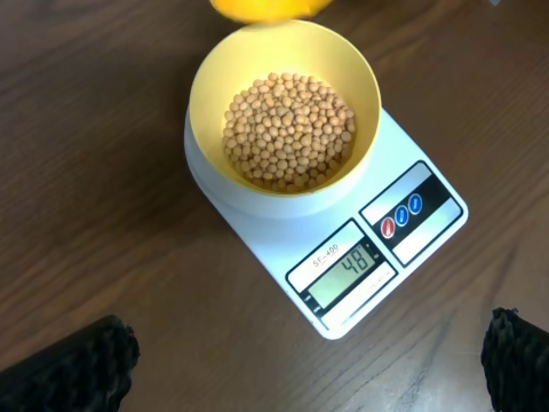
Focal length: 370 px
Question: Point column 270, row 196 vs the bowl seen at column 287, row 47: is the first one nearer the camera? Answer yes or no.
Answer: Yes.

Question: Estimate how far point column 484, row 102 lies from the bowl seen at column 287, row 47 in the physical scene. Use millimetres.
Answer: 187

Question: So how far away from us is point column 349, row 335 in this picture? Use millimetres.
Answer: 278

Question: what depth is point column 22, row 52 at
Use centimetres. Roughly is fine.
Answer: 34

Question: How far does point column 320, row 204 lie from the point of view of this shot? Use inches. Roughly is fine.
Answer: 10

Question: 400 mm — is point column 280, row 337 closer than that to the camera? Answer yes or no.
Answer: Yes.

